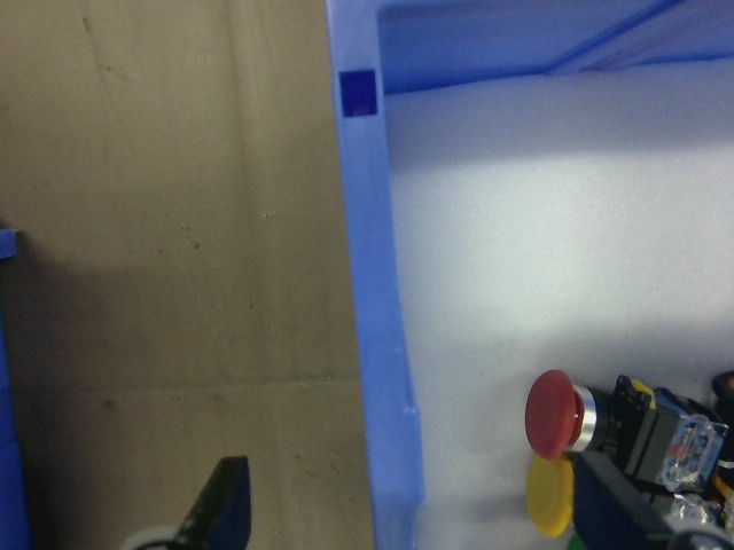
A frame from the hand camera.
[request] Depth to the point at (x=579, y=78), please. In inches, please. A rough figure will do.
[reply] Approximately 9 inches.
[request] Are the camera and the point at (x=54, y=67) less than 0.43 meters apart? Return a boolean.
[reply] True
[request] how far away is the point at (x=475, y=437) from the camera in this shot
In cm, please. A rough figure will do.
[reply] Approximately 26 centimeters.
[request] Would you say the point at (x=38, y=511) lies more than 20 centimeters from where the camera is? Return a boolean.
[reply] True
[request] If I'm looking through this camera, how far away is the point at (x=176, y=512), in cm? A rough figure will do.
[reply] Approximately 30 centimeters.
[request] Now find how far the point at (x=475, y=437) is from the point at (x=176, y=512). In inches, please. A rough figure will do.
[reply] Approximately 7 inches.
